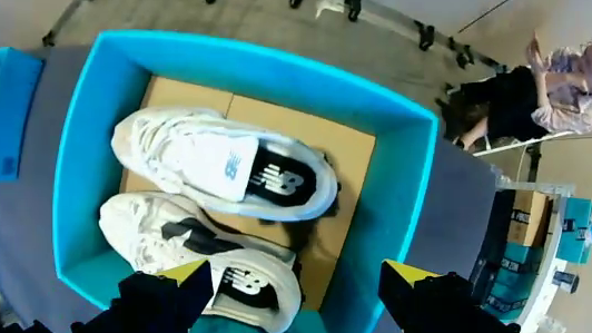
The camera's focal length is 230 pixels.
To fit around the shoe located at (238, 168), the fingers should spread 8.4 centimetres.
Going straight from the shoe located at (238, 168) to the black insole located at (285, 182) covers 7.7 centimetres.
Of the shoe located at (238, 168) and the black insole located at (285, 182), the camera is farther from the black insole.
